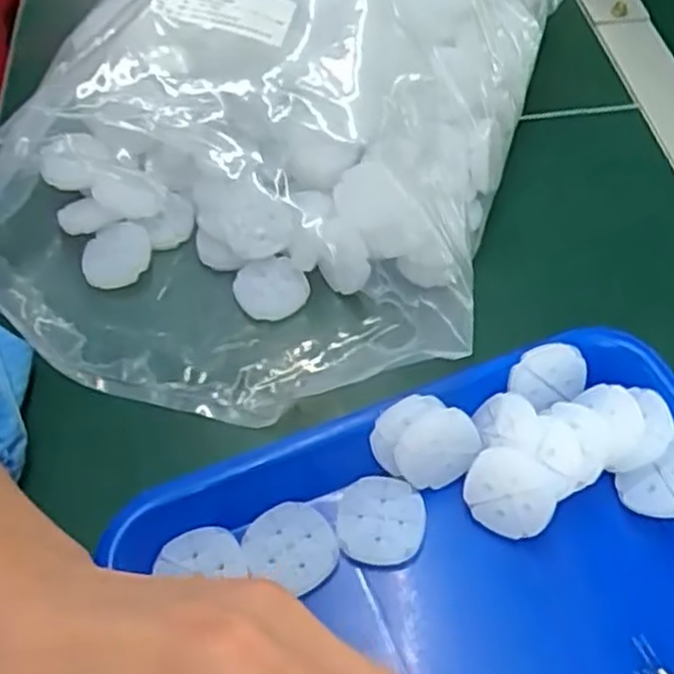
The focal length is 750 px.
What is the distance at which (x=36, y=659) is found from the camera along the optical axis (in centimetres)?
18.0

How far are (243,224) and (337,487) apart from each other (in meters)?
0.152

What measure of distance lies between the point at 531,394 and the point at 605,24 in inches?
13.01

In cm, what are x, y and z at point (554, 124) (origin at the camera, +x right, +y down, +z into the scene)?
(13.3, -13.0, 45.8)

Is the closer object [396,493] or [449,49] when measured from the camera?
[396,493]

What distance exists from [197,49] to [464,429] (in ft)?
0.678

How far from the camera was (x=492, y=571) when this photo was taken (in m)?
0.293

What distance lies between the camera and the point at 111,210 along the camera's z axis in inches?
16.04

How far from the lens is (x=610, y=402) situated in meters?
0.312

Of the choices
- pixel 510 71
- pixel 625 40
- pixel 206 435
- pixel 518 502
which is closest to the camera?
pixel 518 502

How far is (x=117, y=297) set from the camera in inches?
15.58

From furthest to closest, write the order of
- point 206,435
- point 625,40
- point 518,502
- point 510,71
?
1. point 625,40
2. point 510,71
3. point 206,435
4. point 518,502

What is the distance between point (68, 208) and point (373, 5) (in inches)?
7.62

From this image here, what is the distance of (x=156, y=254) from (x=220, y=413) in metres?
0.109

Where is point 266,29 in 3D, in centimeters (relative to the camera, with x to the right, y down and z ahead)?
(-3.3, -14.2, 35.2)

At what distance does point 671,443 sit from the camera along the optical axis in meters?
0.293

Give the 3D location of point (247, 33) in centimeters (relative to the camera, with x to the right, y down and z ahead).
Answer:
(-4.1, -13.9, 34.8)

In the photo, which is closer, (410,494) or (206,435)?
(410,494)

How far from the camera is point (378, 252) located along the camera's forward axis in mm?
376

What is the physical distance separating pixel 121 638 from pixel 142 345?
21.5 cm

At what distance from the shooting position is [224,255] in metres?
0.396

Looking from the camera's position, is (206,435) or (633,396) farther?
(206,435)

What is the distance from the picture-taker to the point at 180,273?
0.406 metres
